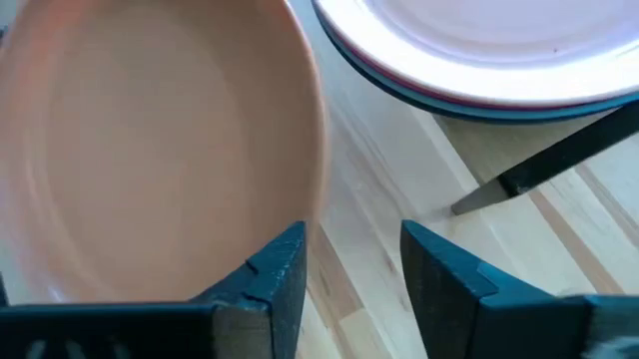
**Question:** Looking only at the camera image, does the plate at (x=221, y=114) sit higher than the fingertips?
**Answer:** Yes.

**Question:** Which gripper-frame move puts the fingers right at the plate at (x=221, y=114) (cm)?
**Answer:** 6.2 cm left, 3.0 cm up, 6.4 cm forward.

